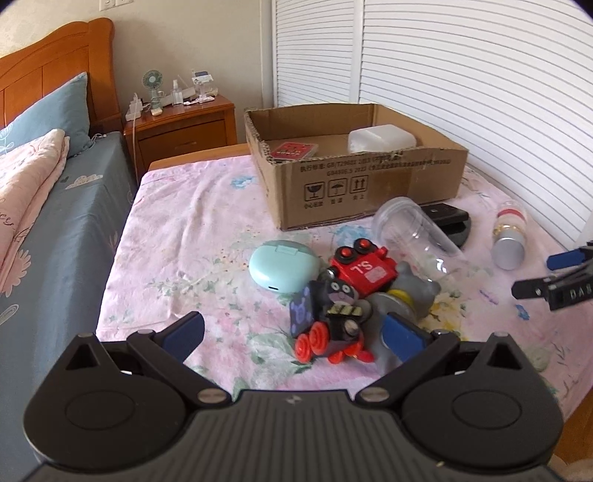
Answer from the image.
Query: What distance is there between the spot at <195, 104> and the spot at <297, 43>, in meters? Roughly is fine. Just the number.
Result: 0.55
Query: What distance is there between the spot at <328, 274> and the spot at <302, 134>, in meters? Roughly is fine. Just the number.
Result: 0.34
Query: What distance is there between the spot at <443, 259> and the spot at <248, 123>, in meters? Roughly is fine. Just the number.
Result: 0.31
